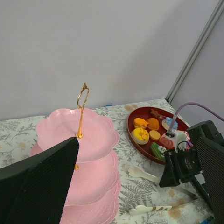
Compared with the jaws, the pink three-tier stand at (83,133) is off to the left.
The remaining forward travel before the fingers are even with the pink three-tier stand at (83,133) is 148 millimeters.
